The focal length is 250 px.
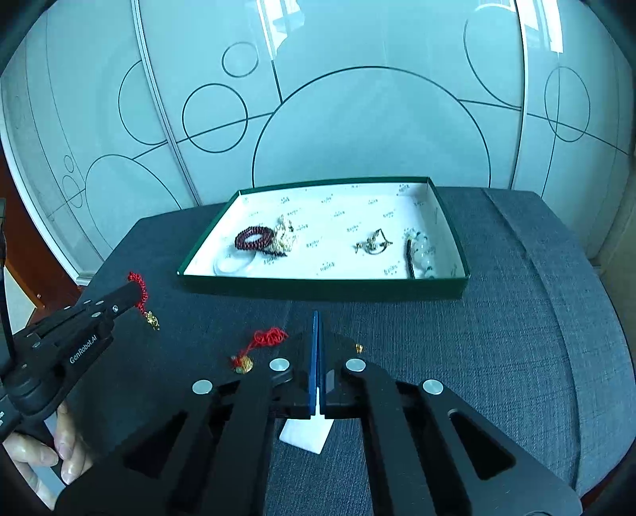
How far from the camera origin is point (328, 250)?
310 mm

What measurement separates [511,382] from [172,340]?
0.360 meters

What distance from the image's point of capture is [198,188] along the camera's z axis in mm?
508

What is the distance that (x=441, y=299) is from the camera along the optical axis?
0.226 meters

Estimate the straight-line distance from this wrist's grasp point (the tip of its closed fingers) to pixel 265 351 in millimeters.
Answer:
118

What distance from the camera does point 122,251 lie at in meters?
0.429

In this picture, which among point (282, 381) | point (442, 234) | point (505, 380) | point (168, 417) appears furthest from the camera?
point (442, 234)

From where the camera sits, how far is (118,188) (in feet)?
1.707

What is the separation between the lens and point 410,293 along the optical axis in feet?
0.735

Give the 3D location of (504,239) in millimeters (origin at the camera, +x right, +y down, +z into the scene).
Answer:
(260, -25, 270)

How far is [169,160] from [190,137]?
0.290 feet

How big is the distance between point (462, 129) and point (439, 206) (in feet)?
0.638

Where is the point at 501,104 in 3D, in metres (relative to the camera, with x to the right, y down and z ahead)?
(0.337, -0.281, 0.288)

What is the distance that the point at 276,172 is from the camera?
465 millimetres

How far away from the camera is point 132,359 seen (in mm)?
225

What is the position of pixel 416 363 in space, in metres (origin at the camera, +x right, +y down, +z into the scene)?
(0.085, 0.093, 0.186)

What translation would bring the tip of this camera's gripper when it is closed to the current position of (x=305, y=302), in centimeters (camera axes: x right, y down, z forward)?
(-1.5, 1.2, 12.8)

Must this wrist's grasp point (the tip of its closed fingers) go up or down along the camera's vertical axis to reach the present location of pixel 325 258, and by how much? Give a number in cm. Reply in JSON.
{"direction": "up", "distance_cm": 3.4}

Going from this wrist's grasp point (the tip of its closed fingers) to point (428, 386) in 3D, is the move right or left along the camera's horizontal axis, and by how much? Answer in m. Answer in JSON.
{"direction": "right", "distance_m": 0.034}

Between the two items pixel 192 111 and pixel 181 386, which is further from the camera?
pixel 192 111

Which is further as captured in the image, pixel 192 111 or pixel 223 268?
pixel 192 111

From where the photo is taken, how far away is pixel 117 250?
17.43 inches

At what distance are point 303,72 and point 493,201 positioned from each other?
38.8 cm

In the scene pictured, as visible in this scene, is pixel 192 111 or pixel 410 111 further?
pixel 192 111

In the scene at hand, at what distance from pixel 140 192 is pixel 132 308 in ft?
1.325

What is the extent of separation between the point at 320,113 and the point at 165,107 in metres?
0.330

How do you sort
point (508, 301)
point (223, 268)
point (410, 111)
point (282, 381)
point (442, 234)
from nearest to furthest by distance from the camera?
point (282, 381) → point (508, 301) → point (442, 234) → point (223, 268) → point (410, 111)
